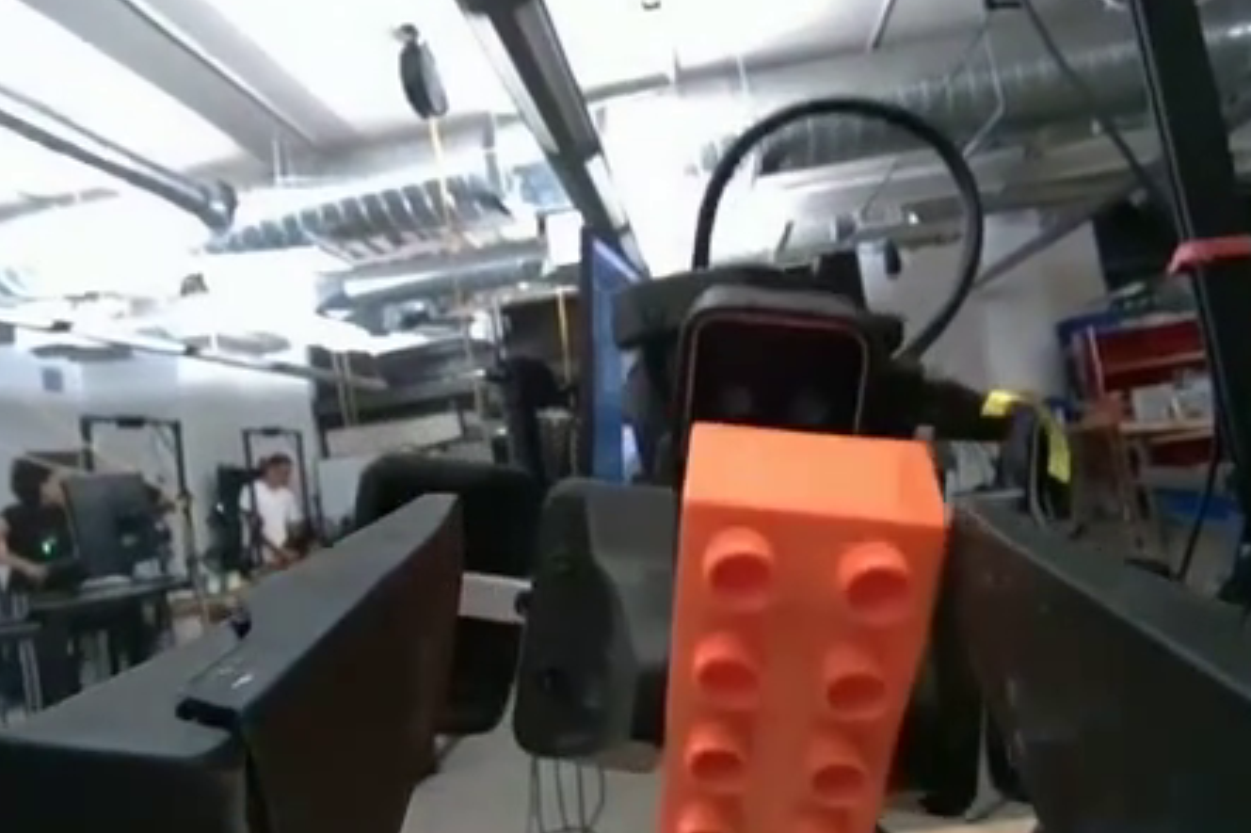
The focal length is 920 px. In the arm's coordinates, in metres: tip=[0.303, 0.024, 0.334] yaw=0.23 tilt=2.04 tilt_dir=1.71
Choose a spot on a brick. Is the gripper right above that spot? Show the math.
Brick: at (806, 645)
Spot straight below the gripper: (718, 546)
Gap right in the picture: about 0.009 m
Gap up in the picture: about 0.009 m (measured parallel to the ground, though from here the point appears below the landing spot)
Picture right, in the arm's axes = (cos(yaw), sin(yaw)) = (cos(0.23), sin(0.23)) = (0.974, 0.228)
Picture up, in the arm's axes = (-sin(yaw), cos(yaw)) = (-0.228, 0.974)
Move = gap right * picture right + gap up * picture up = 0.009 * (0.974, 0.228) + 0.009 * (-0.228, 0.974) = (0.007, 0.011) m
Target = tip + move = (0.303, 0.024) + (0.007, 0.011) = (0.310, 0.035) m
Length of the move = sqrt(0.007^2 + 0.011^2) = 0.013 m
Lined up (within 0.02 m)? 0.013 < 0.02, so yes
